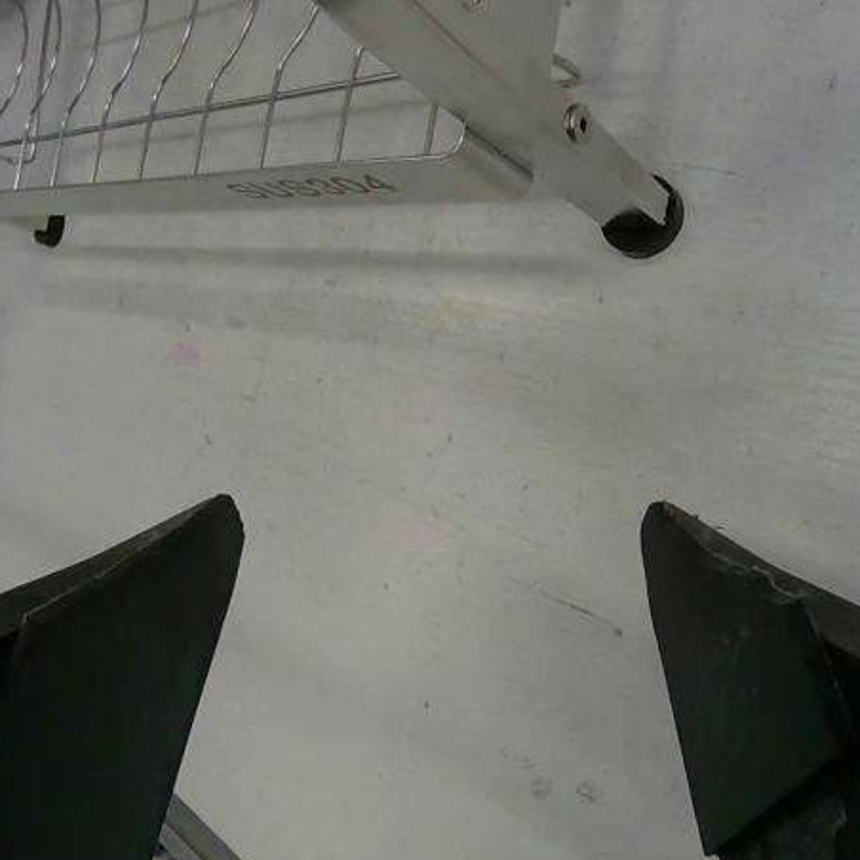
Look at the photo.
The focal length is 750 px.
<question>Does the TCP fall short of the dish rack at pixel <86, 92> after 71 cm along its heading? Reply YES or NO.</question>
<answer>NO</answer>
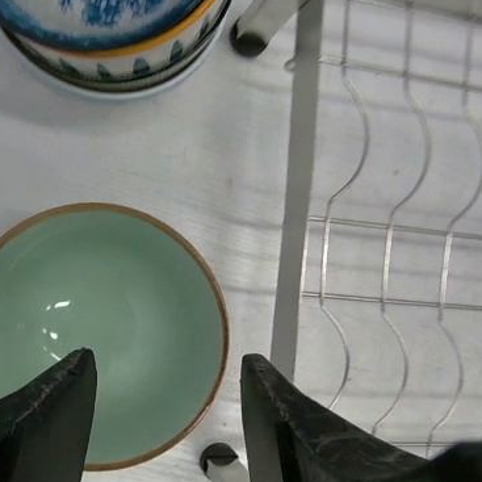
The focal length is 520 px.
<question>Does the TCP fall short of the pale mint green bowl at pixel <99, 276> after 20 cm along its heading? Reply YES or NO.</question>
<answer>NO</answer>
